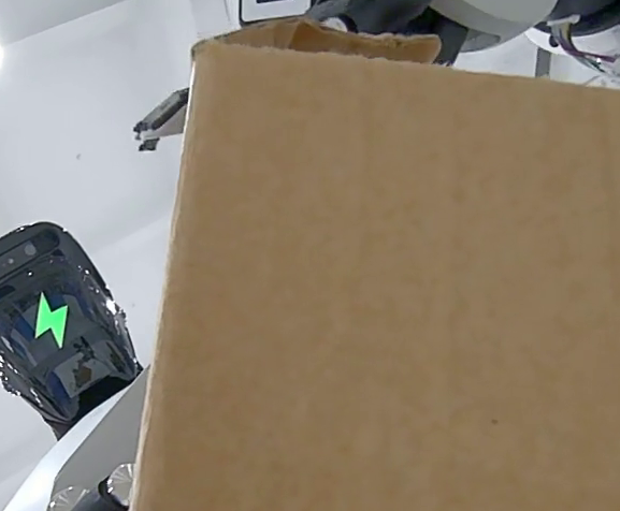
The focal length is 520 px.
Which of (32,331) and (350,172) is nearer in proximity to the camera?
(350,172)

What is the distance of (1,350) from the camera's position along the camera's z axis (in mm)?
457

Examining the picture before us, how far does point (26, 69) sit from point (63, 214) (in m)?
0.809

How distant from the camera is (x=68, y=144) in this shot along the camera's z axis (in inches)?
114.07

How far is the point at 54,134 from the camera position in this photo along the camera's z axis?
2843 mm

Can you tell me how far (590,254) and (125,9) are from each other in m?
3.294

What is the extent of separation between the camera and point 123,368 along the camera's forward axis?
0.477 m

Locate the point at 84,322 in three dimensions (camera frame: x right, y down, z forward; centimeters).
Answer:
(-22.7, 6.6, 48.4)

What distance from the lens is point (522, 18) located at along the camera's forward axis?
0.148m

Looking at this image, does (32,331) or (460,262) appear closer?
(460,262)

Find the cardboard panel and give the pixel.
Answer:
(435, 429)

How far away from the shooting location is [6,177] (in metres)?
2.754

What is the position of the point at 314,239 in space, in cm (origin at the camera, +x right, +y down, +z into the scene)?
(0.0, -0.2, 6.3)

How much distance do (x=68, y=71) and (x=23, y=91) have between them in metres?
0.272

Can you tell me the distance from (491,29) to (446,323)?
11.2 cm

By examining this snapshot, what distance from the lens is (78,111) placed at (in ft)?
9.478

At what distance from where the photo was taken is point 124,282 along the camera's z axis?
328.0 cm
